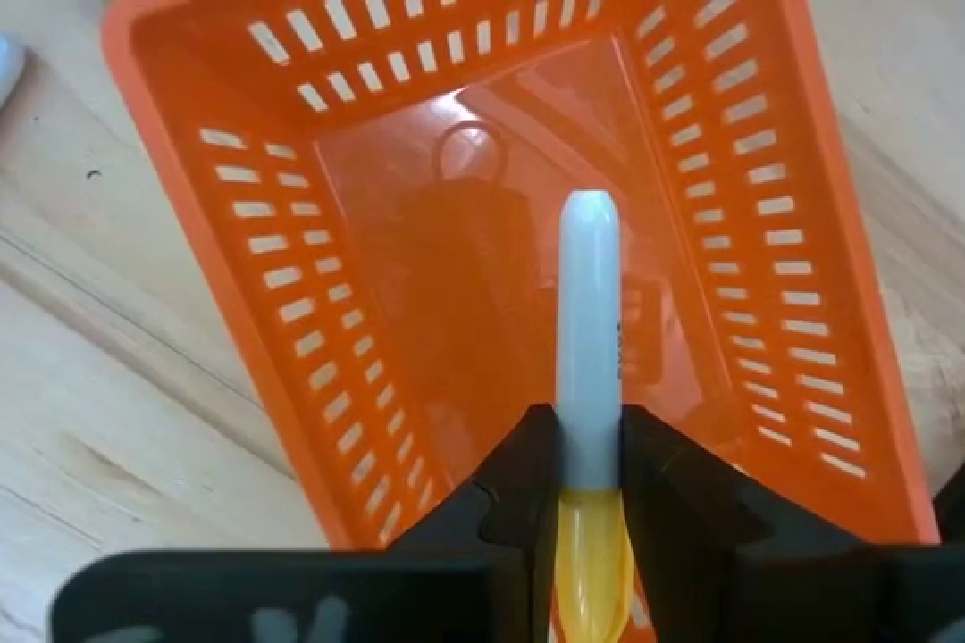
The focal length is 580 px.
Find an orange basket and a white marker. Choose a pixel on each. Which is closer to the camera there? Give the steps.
Orange basket: at (492, 233), depth ≈ 15.4 cm
White marker: at (587, 293), depth ≈ 9.9 cm
Depths: 9.9 < 15.4
Answer: white marker
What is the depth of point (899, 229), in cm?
16.8
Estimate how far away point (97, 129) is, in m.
0.141
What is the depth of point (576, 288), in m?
0.099
